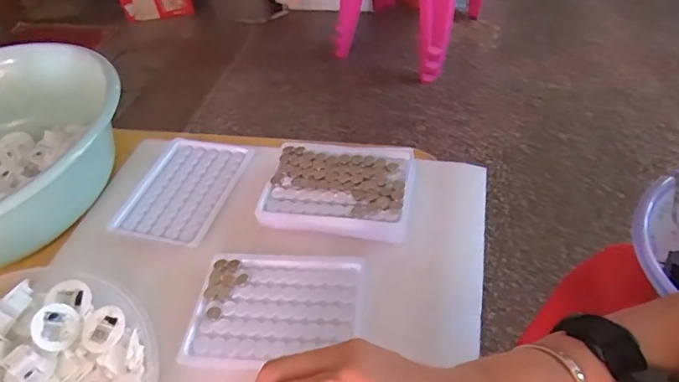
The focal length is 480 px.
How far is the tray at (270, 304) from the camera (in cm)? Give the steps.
Edges: (194, 310), (361, 315)
Real span ≈ 12.8 cm
Apparent span = sqrt((361 - 194)^2 + (315 - 310)^2) = 167 px
Distance from the camera = focal length * real span / apparent span = 480 * 12.8 / 167 = 36.8 cm
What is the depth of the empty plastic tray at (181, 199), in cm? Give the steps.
Edges: (109, 228), (253, 151)
Real span ≈ 16.0 cm
Apparent span = sqrt((253 - 109)^2 + (228 - 151)^2) = 163 px
Distance from the camera = focal length * real span / apparent span = 480 * 16.0 / 163 = 47.1 cm
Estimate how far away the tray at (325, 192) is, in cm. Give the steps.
Edges: (265, 185), (410, 204)
Real span ≈ 13.3 cm
Apparent span = sqrt((410 - 265)^2 + (204 - 185)^2) = 146 px
Distance from the camera = focal length * real span / apparent span = 480 * 13.3 / 146 = 43.7 cm
